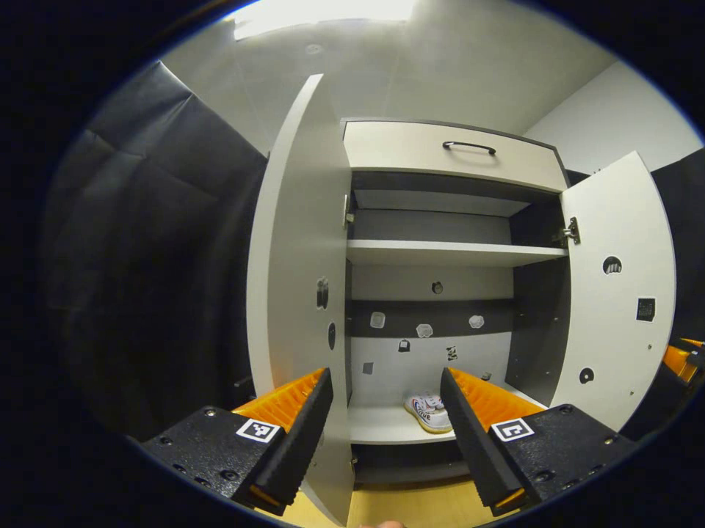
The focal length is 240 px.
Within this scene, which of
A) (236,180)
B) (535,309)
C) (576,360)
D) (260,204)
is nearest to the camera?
(260,204)

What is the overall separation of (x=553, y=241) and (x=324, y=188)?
531mm

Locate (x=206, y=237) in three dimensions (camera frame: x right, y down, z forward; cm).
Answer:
(-42.8, -8.6, 58.7)

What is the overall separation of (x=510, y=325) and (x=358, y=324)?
0.474m

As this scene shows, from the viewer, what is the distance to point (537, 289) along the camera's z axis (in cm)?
46.9

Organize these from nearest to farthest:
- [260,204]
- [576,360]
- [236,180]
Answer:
[260,204] < [576,360] < [236,180]

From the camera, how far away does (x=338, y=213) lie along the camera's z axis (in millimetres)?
323

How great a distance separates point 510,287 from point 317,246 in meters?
0.642

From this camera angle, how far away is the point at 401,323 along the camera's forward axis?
624 millimetres

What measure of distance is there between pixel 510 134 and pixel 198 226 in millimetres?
861

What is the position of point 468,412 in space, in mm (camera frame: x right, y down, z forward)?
(49, 77, 76)

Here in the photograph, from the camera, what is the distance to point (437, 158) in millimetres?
401

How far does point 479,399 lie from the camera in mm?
87

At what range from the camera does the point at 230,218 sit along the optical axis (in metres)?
0.687

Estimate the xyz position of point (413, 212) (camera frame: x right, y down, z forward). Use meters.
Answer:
(0.174, -0.171, 0.645)

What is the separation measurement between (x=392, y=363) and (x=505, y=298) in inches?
16.13

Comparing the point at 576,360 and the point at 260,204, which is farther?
the point at 576,360

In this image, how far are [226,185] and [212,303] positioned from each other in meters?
0.419

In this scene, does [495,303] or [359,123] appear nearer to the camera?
[359,123]

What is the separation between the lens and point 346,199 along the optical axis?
37.7cm

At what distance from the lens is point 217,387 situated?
1.785 ft

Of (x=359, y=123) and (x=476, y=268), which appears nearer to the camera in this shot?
(x=359, y=123)

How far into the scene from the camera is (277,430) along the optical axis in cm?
6.7
